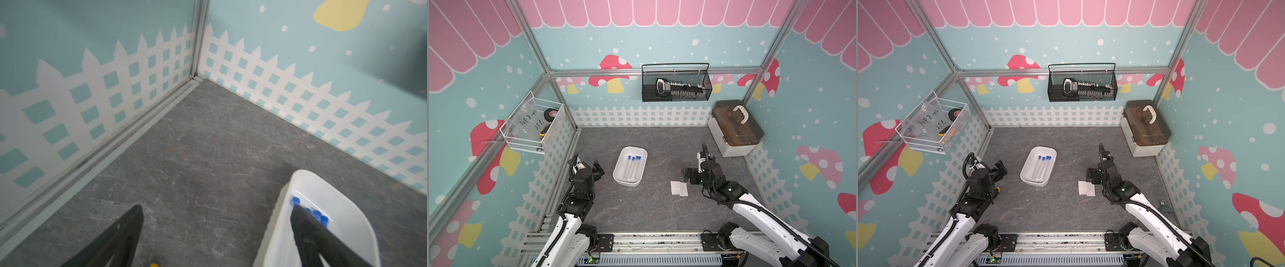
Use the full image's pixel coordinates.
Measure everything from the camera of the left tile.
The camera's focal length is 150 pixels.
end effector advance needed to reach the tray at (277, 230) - 3.0 in.
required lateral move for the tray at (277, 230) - Right.
